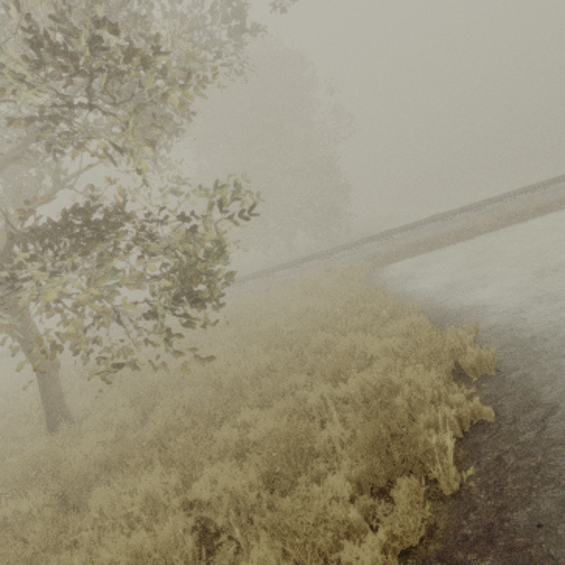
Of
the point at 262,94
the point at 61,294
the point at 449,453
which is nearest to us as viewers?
the point at 449,453

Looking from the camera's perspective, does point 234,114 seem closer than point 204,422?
No

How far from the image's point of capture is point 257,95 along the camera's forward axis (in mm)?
29575

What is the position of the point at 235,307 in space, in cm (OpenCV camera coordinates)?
(-150, 67, 1656)

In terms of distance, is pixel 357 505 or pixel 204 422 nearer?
pixel 357 505

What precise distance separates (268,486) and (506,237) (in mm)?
15420

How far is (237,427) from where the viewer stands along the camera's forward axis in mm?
7369

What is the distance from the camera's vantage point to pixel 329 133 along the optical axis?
33.2 meters

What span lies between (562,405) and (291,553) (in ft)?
10.9

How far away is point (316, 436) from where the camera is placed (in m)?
5.76

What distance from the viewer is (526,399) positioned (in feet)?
19.7

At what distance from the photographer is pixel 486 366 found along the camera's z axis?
6.98 meters

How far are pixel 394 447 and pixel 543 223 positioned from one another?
16.7 metres

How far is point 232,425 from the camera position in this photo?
7350 millimetres

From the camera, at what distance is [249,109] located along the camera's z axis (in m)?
28.3

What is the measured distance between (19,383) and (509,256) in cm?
1521

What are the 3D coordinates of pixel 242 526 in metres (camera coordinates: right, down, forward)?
(-0.40, 2.37, 5.52)

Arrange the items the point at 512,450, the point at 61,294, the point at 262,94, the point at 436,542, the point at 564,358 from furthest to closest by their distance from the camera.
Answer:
the point at 262,94 > the point at 61,294 > the point at 564,358 > the point at 512,450 > the point at 436,542

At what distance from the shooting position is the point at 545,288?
33.1ft

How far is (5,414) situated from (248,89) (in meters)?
23.7

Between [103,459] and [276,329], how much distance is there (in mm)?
5144

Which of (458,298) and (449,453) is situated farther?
(458,298)
